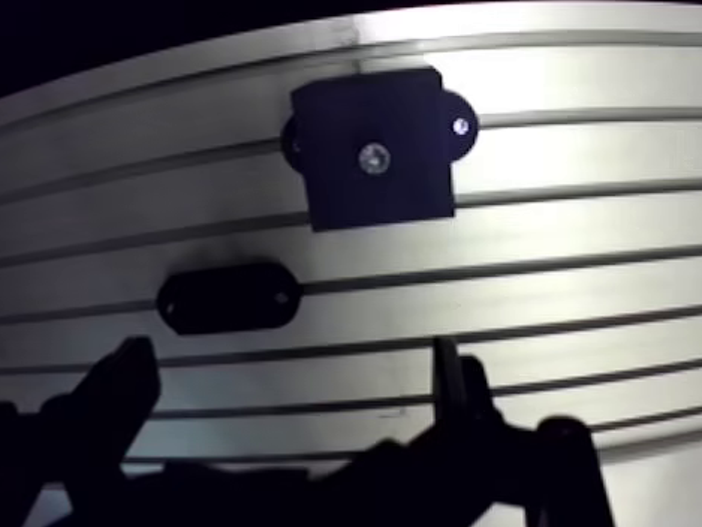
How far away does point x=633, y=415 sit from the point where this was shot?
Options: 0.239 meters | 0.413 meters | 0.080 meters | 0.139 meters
0.413 meters
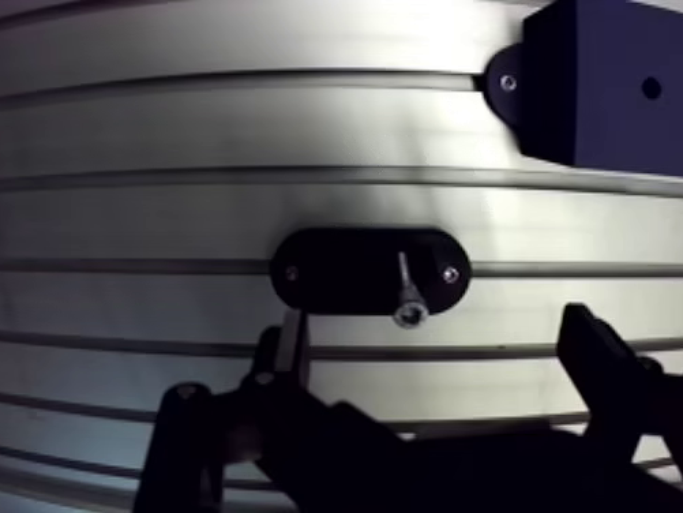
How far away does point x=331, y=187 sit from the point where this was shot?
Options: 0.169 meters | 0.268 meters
0.268 meters
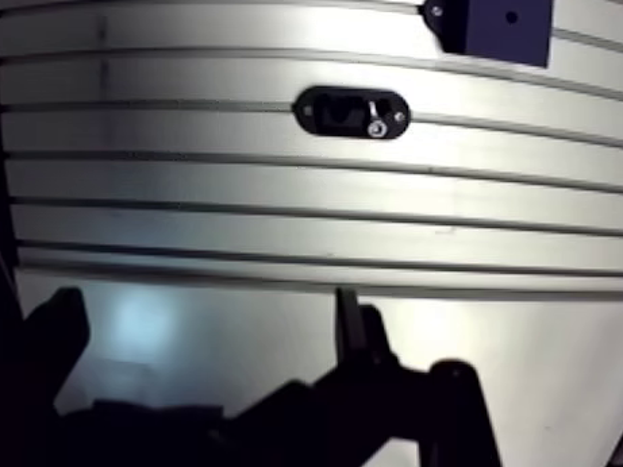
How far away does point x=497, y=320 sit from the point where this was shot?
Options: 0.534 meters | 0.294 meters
0.534 meters
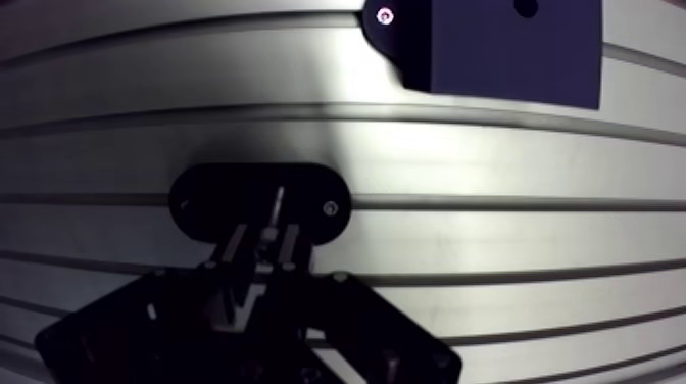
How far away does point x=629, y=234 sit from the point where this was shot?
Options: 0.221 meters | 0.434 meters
0.221 meters
